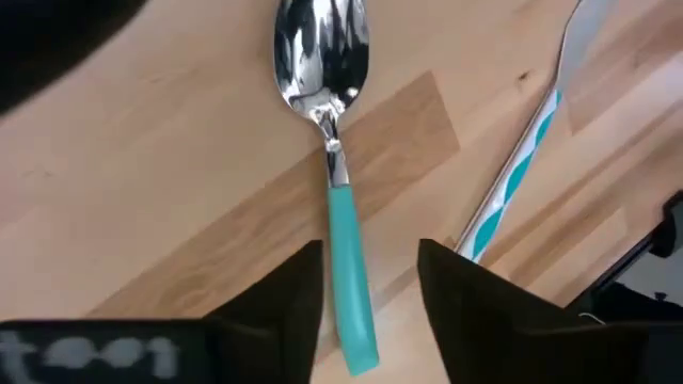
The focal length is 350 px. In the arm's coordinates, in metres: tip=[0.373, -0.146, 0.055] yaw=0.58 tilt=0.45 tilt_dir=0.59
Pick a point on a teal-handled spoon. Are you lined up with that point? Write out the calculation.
Teal-handled spoon: at (340, 213)
Where the gripper would land: (312, 199)
Error right in the image ≈ 0.009 m
Error up in the image ≈ -0.005 m
Image right, in the arm's axes = (cos(yaw), sin(yaw)) = (cos(0.58), sin(0.58)) = (0.836, 0.548)
Image up, in the arm's axes = (-sin(yaw), cos(yaw)) = (-0.548, 0.836)
Move = error right * image right + error up * image up = 0.009 * (0.836, 0.548) + (-0.005) * (-0.548, 0.836) = (0.010, 0.001) m
Goal = tip + move = (0.373, -0.146) + (0.010, 0.001) = (0.383, -0.145) m
Length of the move = sqrt(0.010^2 + 0.001^2) = 0.010 m
Lined up (within 0.02 m)? 0.010 < 0.02, so yes
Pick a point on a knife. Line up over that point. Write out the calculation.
Knife: at (522, 170)
Where the gripper would land: (312, 199)
Error right in the image ≈ 0.119 m
Error up in the image ≈ 0.002 m
Image right, in the arm's axes = (cos(yaw), sin(yaw)) = (cos(0.58), sin(0.58)) = (0.836, 0.548)
Image up, in the arm's axes = (-sin(yaw), cos(yaw)) = (-0.548, 0.836)
Move = error right * image right + error up * image up = 0.119 * (0.836, 0.548) + 0.002 * (-0.548, 0.836) = (0.098, 0.067) m
Goal = tip + move = (0.373, -0.146) + (0.098, 0.067) = (0.471, -0.079) m
Length of the move = sqrt(0.098^2 + 0.067^2) = 0.119 m
Lined up before moving (within 0.02 m)? 0.119 >= 0.02, so no
